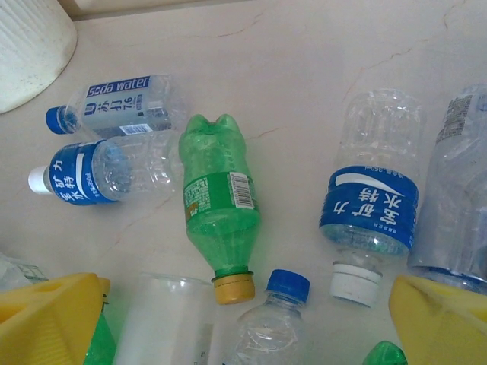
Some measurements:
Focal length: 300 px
How should the TCP move, along its own three axes, to reach the green bottle at (386, 353)? I need it in centimetres. Digits only. Use signs: + is right and up and forward.
(8.7, -10.5, 4.8)
To center the gripper on the green label at (221, 190), go left or right?
left
How far forward, along the gripper's axis, is the green label at (221, 190) from the tips of the jaws? I need it in centimetres. Digits only.
13.1
